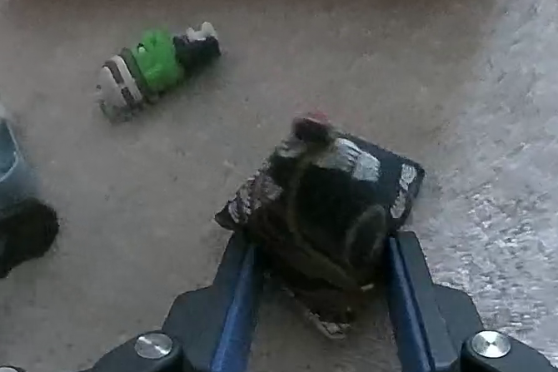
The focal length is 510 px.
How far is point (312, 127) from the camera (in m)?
0.110
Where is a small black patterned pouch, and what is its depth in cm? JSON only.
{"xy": [329, 205], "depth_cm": 10.6}
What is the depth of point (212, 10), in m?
0.202
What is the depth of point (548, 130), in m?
0.142
